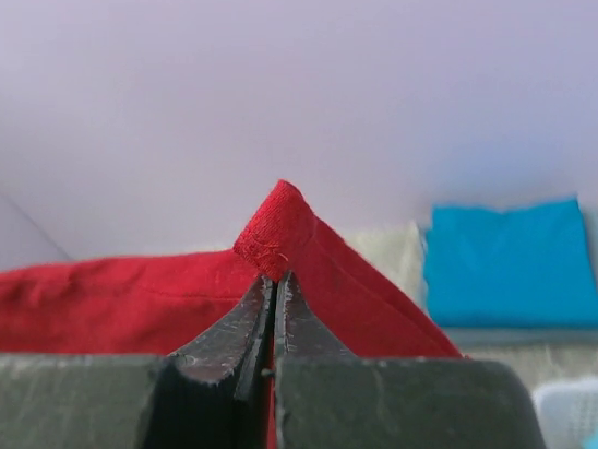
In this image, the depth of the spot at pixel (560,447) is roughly 477 mm.
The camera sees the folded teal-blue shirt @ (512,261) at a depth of 637 mm.
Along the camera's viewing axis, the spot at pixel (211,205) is 840 mm out.
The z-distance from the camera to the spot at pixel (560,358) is 586 mm.
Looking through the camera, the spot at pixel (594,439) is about 470 mm away.
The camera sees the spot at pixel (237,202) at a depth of 827 mm.
